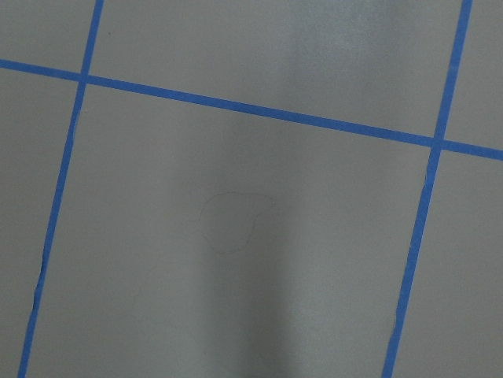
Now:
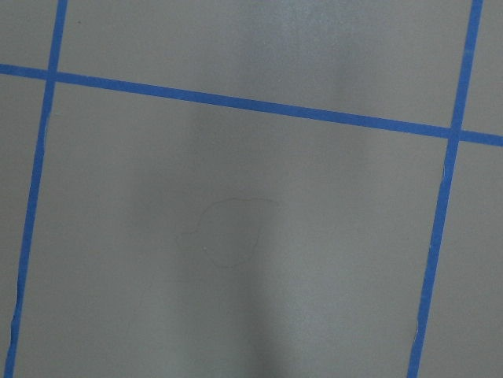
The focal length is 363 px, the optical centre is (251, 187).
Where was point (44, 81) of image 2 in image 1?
[76, 83]
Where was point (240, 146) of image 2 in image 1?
[241, 145]
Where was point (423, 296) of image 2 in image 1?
[401, 292]
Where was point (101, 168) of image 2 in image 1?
[120, 159]
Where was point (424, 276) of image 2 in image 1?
[403, 274]
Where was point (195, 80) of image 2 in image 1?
[205, 86]
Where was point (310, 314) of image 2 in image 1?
[295, 302]
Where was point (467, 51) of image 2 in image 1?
[452, 68]
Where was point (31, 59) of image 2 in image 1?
[68, 63]
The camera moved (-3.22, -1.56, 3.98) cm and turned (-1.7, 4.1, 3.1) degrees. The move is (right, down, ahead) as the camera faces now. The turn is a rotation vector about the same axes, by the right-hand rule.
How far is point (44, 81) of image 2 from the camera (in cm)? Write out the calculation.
Match in image 1: (76, 83)
Lens distortion: small
With the camera's turn undone = (76, 83) rotated by (1.7, -4.1, -3.1) degrees = (35, 78)
Shift in x = 35 - 44 = -9 px, too small to triangulate
Depth by eye: about 37.0 cm
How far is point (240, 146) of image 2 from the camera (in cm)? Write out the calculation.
Match in image 1: (241, 145)
Lens distortion: small
With the camera's turn undone = (241, 145) rotated by (1.7, -4.1, -3.1) degrees = (212, 135)
Shift in x = 212 - 240 = -28 px
Pixels from centre = 212 - 251 = -39 px
Depth = (focal length * move right - pixels from centre * move ahead) / shift = (363 * (-3.22) - (-39) * 3.98) / (-28) = (-1168.86 - (-155.22)) / (-28) = -1013.64 / (-28) = 36.2 cm
